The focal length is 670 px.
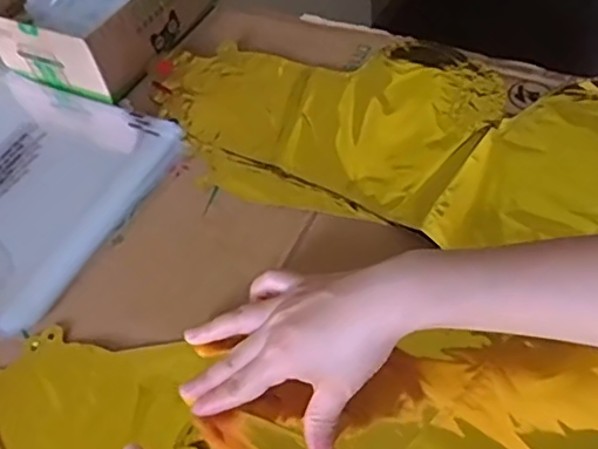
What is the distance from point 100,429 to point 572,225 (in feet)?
1.173

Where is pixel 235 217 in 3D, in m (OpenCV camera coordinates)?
(-0.049, -0.005, 0.524)

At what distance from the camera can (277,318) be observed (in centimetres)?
40.1

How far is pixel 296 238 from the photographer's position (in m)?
0.506

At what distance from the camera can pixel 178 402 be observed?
438mm

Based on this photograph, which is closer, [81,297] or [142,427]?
[142,427]

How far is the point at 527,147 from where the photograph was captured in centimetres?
53.8

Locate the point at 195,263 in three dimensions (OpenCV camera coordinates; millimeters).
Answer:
(-76, 29, 503)

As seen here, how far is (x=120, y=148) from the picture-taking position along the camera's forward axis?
72.0 cm

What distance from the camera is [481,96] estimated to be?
582 millimetres

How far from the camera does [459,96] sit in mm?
588

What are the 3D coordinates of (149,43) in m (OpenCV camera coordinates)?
(-0.136, -0.165, 0.623)

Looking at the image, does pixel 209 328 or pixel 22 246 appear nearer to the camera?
pixel 209 328

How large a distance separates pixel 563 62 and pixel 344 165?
1.891m

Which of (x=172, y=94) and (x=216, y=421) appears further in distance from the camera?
(x=172, y=94)

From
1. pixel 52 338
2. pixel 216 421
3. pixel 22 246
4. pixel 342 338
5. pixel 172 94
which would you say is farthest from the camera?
pixel 22 246

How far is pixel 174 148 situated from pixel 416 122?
0.205 meters

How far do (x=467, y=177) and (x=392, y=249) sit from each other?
92 millimetres

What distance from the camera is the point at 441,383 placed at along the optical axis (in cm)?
43.2

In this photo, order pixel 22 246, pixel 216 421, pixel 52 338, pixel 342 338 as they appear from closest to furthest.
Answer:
pixel 342 338 → pixel 216 421 → pixel 52 338 → pixel 22 246

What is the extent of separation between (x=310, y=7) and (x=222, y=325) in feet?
3.984

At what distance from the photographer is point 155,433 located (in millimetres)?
429

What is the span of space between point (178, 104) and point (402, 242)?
24.9 cm
